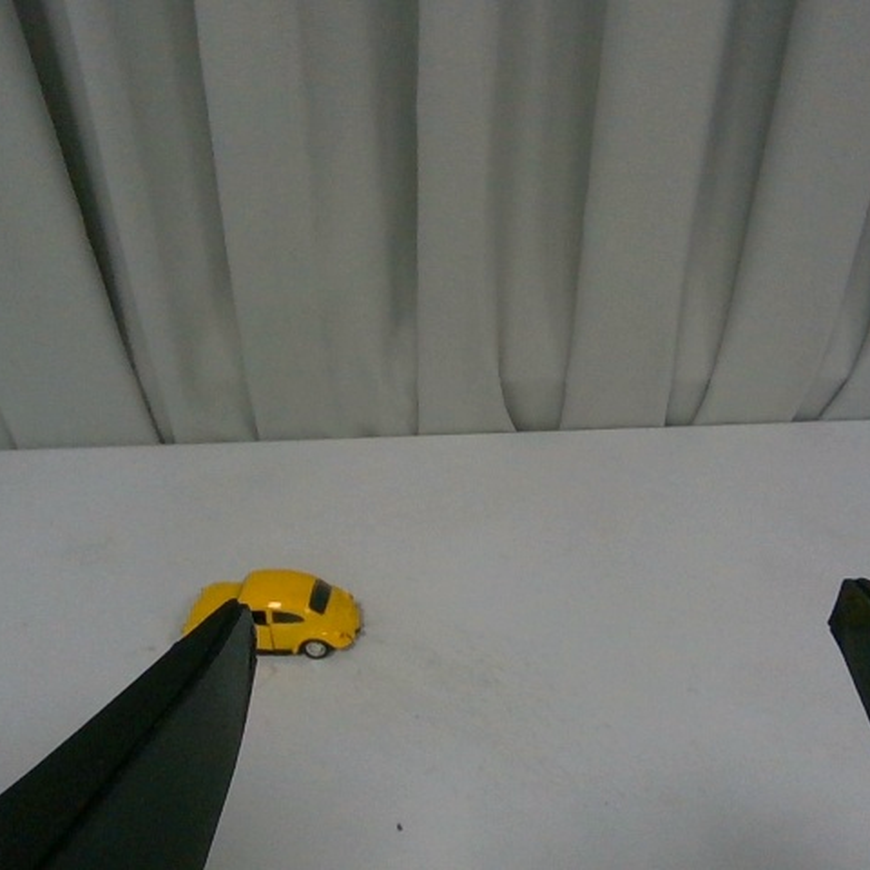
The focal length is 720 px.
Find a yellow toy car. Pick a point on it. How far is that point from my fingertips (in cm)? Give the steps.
Where the fingertips would meet: at (512, 605), depth ≈ 10.0 cm
Yellow toy car: at (303, 615), depth ≈ 38.8 cm
Forward = object depth - fingertip depth = 38.8 - 10.0 = 28.8 cm
Right of the fingertips ≈ -9.0 cm
Down from the fingertips ≈ 7.0 cm
Total distance = √(forward² + right² + down²) = √(28.8² + (-9.0)² + 7.0²) = 31.0 cm
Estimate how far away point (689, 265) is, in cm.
53.8
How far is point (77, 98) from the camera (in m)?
0.462
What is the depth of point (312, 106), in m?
0.466
